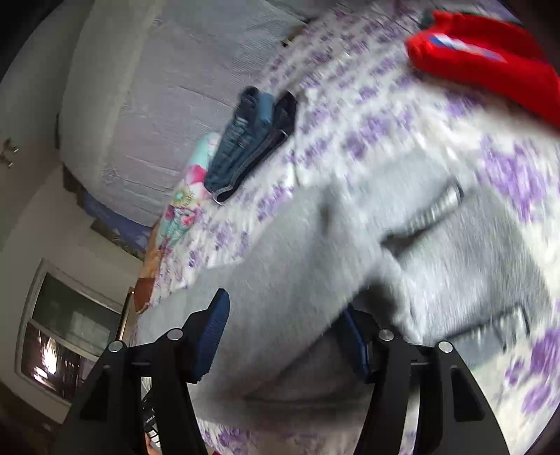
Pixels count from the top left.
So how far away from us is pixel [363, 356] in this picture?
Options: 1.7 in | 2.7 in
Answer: 2.7 in
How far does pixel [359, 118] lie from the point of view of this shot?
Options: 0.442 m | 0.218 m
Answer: 0.218 m
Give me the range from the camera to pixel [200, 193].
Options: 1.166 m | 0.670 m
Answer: 0.670 m
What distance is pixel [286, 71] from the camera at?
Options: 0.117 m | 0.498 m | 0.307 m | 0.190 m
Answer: 0.498 m
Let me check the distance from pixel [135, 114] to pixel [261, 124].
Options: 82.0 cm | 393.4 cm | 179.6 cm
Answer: 82.0 cm
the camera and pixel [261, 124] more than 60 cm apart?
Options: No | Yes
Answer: No
